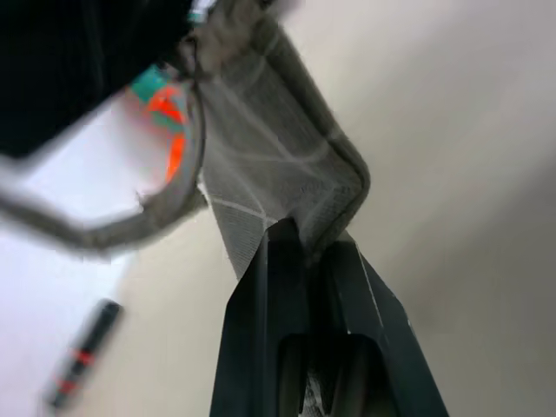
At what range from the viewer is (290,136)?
0.071 meters

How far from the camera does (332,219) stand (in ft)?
0.233

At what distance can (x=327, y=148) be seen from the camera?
67 millimetres

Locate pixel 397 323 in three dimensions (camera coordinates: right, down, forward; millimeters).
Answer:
(22, 20, 62)

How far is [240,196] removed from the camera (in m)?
0.117

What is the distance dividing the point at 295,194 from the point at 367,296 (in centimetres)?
3.1

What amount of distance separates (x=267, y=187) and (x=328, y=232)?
0.101ft

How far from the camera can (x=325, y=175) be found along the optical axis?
2.77 inches

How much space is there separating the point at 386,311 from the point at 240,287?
2.8 centimetres

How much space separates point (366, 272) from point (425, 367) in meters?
0.019

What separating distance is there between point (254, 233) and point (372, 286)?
0.065m

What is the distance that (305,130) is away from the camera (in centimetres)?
6.8

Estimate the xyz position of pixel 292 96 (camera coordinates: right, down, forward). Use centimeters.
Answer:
(0.3, -2.2, 6.6)

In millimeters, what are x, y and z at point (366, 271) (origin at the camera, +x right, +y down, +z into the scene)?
(17, 11, 66)

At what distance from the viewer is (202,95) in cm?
8.1

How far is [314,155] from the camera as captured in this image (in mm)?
70

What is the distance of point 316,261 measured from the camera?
0.236 ft

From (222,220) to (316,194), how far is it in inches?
2.57
